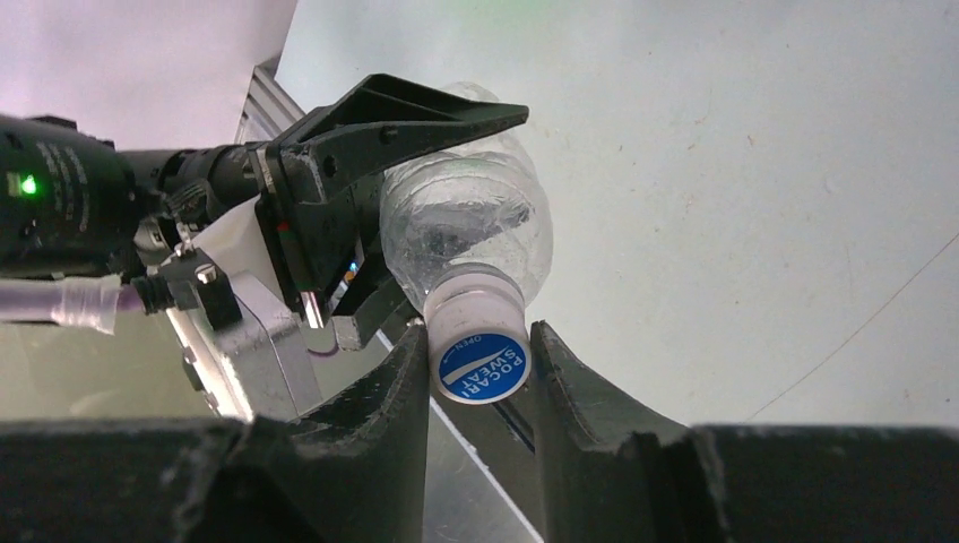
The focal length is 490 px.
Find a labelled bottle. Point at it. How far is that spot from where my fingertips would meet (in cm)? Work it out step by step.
Where the fingertips would meet: pixel (481, 331), depth ≈ 14.9 cm
Labelled bottle: pixel (464, 204), depth ≈ 18.6 cm
Ahead = object depth − fingertip depth = 18.6 − 14.9 = 3.7 cm
Right of the fingertips ≈ -0.7 cm
Down from the fingertips ≈ -4.4 cm
Total distance = √(ahead² + right² + down²) = √(3.7² + (-0.7)² + (-4.4)²) = 5.8 cm
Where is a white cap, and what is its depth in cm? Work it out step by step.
Location: (474, 310)
Edge pixels: (470, 272), (485, 403)
Size in the image = √((485 − 470)² + (403 − 272)²) = 132 px
True size ≈ 3.7 cm
Distance from the camera = focal length × true size / size in the image = 490 × 3.7 / 132 = 13.7 cm
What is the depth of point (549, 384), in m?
0.100
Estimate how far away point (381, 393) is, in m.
0.090
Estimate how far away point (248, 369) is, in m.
0.139
